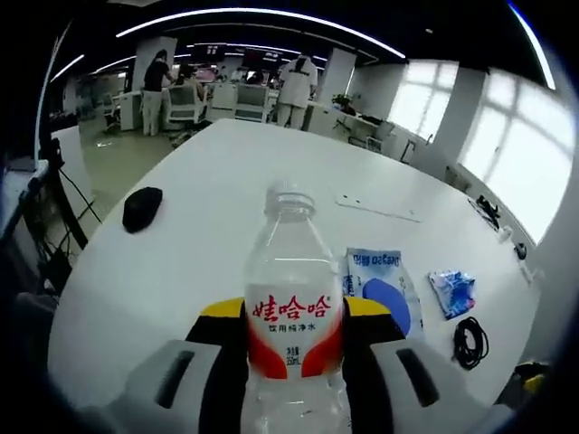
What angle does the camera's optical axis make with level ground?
38 degrees
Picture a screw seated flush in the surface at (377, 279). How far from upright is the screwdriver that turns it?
3 degrees
